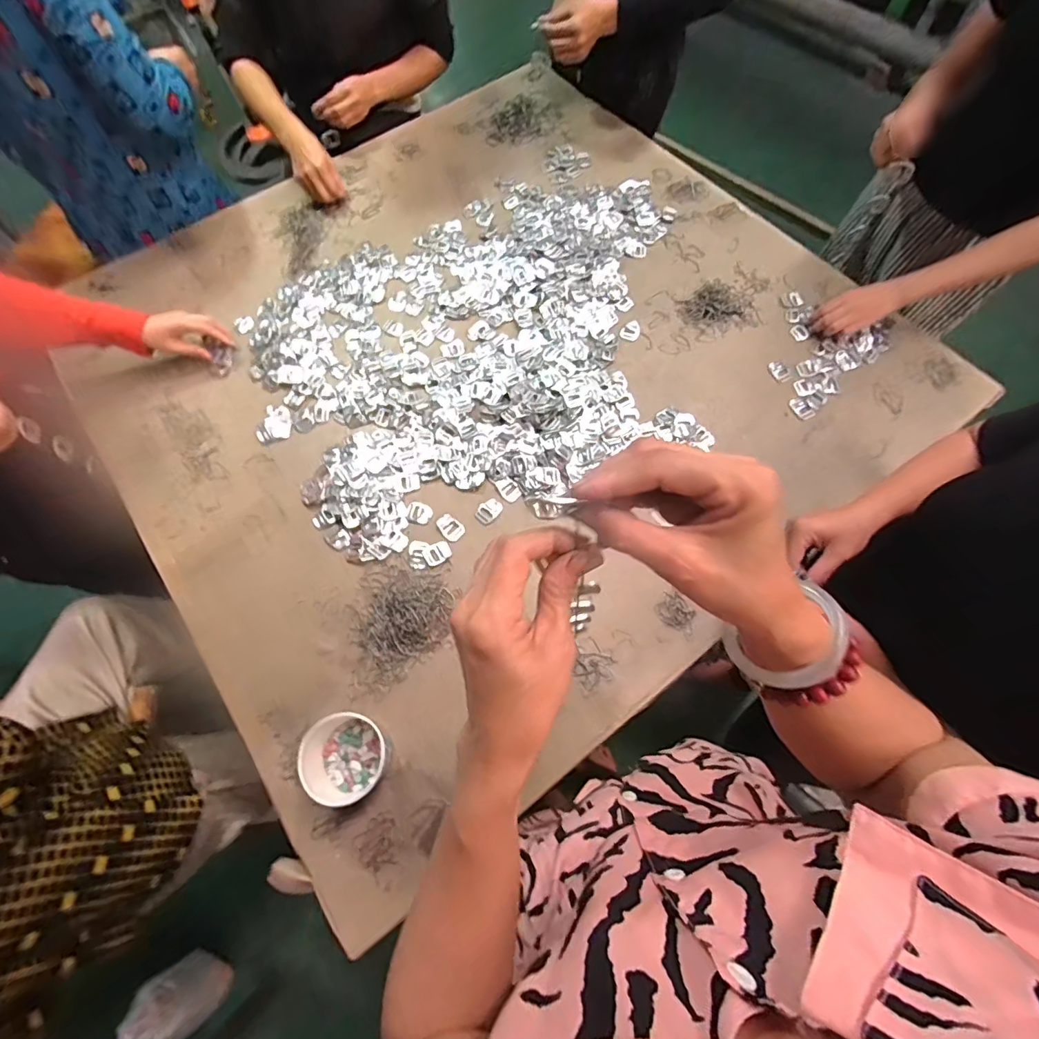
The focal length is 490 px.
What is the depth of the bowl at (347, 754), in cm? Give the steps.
Edge pixels: (341, 711), (341, 809)
True size ≈ 11.7 cm
Size in the image = 809 - 711 = 98 px
Distance = focal length × true size / size in the image = 490 × 11.7 / 98 = 58.5 cm
